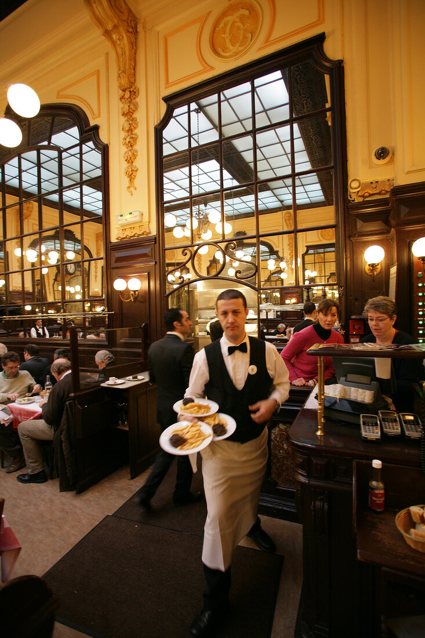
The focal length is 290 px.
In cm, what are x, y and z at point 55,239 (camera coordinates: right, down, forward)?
(-633, -323, 1188)

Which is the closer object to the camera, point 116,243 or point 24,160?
point 116,243

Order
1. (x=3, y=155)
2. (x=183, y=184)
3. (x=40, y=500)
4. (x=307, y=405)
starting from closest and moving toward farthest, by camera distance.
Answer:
(x=307, y=405), (x=40, y=500), (x=3, y=155), (x=183, y=184)

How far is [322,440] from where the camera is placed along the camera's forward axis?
60.3 inches

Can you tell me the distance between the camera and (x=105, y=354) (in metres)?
4.02

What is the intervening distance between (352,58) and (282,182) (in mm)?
6442

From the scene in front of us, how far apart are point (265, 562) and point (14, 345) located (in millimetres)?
7297

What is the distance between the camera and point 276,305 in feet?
14.8

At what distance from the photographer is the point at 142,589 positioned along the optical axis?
206 centimetres

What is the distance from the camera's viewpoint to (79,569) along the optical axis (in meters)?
2.23

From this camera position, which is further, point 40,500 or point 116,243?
point 116,243

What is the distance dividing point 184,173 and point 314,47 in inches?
211

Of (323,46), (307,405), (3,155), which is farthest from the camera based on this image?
(3,155)

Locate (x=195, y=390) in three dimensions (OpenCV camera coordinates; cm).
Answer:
(-12, 47, 195)

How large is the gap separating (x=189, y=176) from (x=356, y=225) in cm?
278

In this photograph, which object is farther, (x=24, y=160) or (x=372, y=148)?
(x=24, y=160)

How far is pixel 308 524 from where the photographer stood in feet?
5.19

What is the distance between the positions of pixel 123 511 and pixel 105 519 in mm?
186

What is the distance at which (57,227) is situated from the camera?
21.1 ft

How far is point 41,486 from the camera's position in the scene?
3.43 m

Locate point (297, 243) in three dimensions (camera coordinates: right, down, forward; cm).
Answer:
(118, -105, 409)

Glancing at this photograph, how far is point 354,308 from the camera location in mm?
3705

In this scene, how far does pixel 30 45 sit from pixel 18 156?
2218 millimetres
